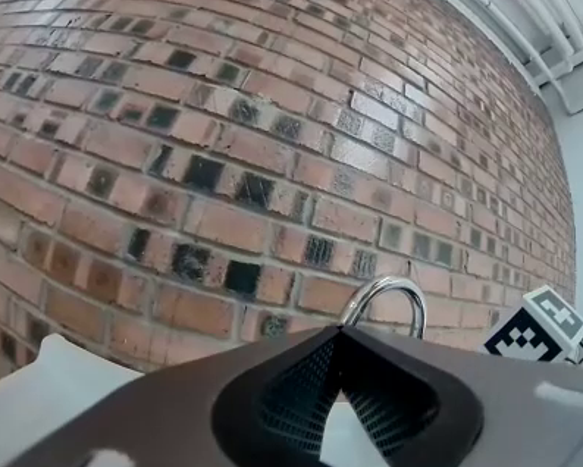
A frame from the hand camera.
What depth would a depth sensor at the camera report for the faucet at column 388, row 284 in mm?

246 mm

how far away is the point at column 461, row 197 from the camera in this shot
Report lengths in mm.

415 mm

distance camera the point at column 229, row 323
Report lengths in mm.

295 mm

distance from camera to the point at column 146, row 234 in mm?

285 mm

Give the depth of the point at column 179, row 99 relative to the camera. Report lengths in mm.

312 mm

